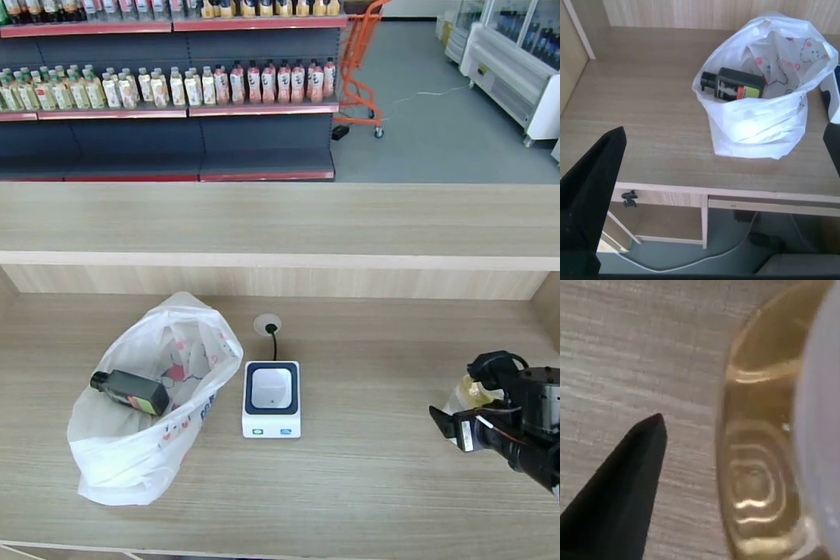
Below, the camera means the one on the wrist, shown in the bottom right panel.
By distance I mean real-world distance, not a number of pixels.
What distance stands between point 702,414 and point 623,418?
36 mm

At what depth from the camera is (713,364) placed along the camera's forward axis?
0.19 m

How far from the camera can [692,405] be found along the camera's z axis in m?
0.19

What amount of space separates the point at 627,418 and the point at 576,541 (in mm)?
112

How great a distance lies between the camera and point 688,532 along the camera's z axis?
179 millimetres

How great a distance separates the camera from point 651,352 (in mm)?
197

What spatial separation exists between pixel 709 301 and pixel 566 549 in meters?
0.15

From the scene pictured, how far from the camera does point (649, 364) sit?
196 mm

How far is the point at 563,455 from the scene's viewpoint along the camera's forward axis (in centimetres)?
19.2

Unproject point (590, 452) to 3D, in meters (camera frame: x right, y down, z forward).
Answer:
(-0.048, 0.015, 0.191)

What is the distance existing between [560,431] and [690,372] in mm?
65

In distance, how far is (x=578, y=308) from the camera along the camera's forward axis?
0.20m

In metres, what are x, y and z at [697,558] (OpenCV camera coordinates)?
(-0.001, 0.062, 0.176)

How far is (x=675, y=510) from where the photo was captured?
181 millimetres

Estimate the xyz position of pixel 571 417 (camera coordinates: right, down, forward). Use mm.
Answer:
(-57, -1, 195)

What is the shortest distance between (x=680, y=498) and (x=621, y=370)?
66 millimetres

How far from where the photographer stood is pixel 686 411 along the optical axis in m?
0.19
